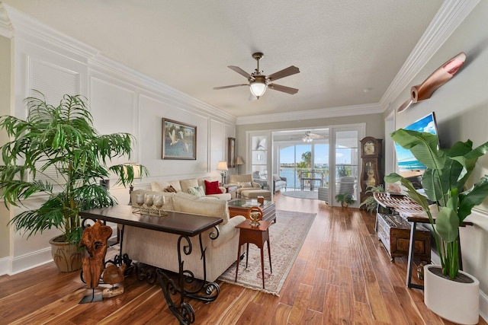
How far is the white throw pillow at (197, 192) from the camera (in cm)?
469.5
